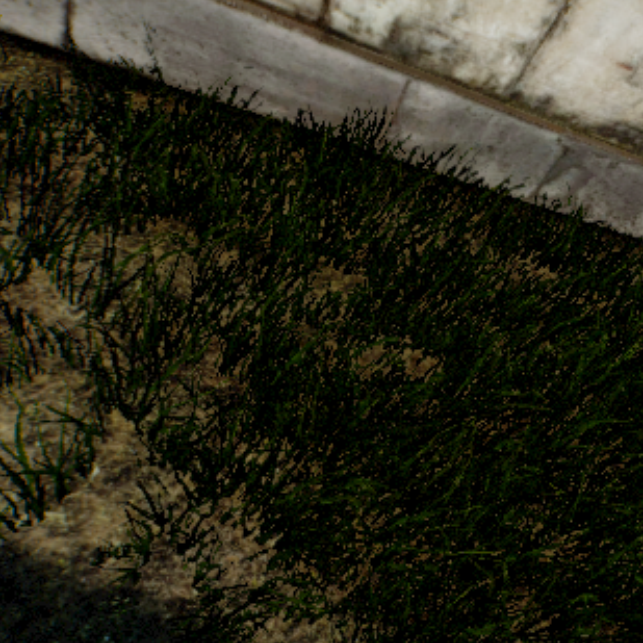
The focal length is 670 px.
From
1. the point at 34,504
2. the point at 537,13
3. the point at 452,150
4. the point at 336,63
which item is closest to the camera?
the point at 34,504

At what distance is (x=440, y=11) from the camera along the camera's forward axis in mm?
3780

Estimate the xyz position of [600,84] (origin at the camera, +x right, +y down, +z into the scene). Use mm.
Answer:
(1787, -1516, 4029)

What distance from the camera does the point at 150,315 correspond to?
3.28 meters

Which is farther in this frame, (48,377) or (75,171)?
(75,171)

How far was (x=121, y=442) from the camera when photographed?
3.19 meters

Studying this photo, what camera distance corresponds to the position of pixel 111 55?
13.8ft

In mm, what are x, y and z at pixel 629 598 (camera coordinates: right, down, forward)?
(1591, 1438, 3148)

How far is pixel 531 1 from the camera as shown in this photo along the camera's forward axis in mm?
3663

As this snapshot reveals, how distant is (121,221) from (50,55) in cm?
127

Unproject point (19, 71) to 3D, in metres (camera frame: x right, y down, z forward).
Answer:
(-1.62, -1.39, 4.25)

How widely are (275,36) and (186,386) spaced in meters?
2.07

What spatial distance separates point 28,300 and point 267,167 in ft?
4.98

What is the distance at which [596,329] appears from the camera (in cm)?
384

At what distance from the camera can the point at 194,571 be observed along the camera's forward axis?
295 centimetres

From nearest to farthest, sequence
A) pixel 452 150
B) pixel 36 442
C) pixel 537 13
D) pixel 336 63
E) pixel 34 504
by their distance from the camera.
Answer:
pixel 34 504 → pixel 36 442 → pixel 537 13 → pixel 336 63 → pixel 452 150

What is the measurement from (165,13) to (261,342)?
1991mm

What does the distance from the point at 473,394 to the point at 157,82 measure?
2.62 meters

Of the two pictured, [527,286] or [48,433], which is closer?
[48,433]

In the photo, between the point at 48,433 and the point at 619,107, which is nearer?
the point at 48,433

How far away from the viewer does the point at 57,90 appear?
4.25 metres

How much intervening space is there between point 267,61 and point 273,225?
1060 mm

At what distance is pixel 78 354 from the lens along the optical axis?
337 cm
